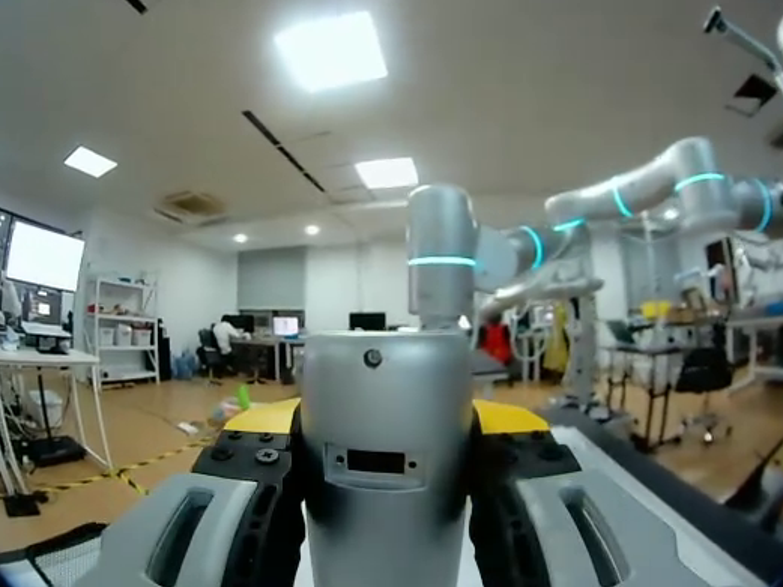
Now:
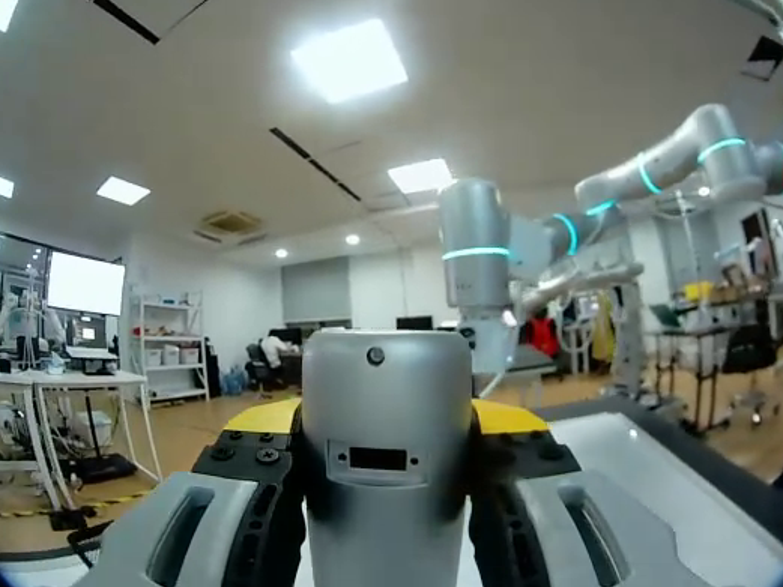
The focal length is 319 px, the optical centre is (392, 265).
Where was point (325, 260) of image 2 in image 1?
[283, 248]
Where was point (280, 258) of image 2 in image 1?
[239, 243]
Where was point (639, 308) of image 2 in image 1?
[595, 322]
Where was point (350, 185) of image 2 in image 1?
[316, 175]
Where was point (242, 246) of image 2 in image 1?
[202, 228]
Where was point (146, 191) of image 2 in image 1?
[113, 164]
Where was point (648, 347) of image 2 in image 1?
[601, 361]
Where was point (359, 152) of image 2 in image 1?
[330, 143]
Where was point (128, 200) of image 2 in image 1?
[95, 172]
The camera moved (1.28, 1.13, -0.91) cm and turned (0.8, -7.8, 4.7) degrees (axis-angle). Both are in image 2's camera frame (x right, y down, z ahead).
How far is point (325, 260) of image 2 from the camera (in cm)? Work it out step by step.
Match in image 1: (283, 248)
Lens distortion: small
Without the rotation = (283, 248) rotated by (-0.8, 7.8, -4.7) degrees = (329, 260)
Shift in x = 329 - 325 = 4 px, too small to triangulate
Depth by eye ≈ 557.4 cm
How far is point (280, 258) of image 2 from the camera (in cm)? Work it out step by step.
Match in image 1: (239, 243)
Lens distortion: too large to triangulate
Depth by eye ≈ 540.7 cm
